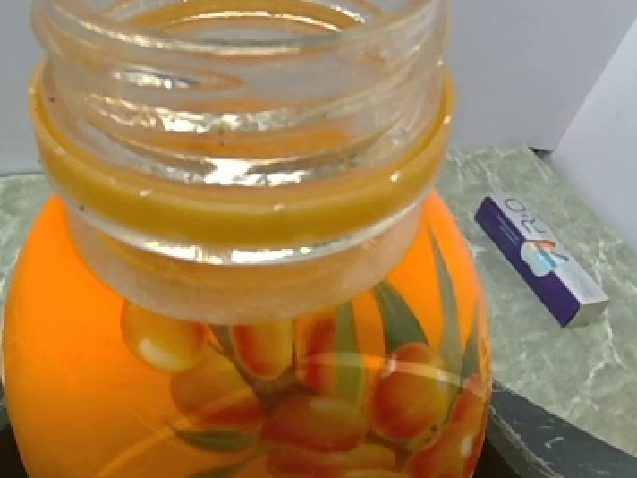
What depth would a depth sensor at the camera report for pixel 532,120? Answer in cm. Round it.
105cm from the camera.
Can you tell how far pixel 620,441 is from the camera? Answer in cm. Round it.
Roughly 69cm.
From where this photo was taken, how far away is pixel 86,371? Answer in cm. Round it.
7cm.
Give me the depth of pixel 600,36. Answer in cm. Round it.
Looks like 97cm.
Along the viewing direction, how far away is pixel 602,67? Answer in cm. Round it.
It's roughly 102cm from the lens.
Distance of pixel 575,439 relative to pixel 562,405? Answer in cm. Round it.
That's roughly 66cm.
